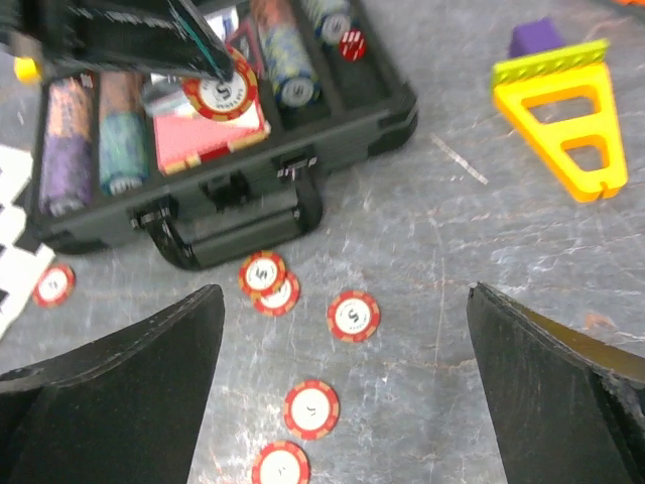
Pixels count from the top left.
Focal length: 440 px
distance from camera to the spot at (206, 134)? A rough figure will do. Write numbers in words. three hundred fifty-six millimetres
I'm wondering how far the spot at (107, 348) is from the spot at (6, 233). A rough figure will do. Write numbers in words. four hundred forty-four millimetres
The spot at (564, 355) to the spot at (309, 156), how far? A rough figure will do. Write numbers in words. two hundred seventy-seven millimetres
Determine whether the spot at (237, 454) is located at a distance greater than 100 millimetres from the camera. yes
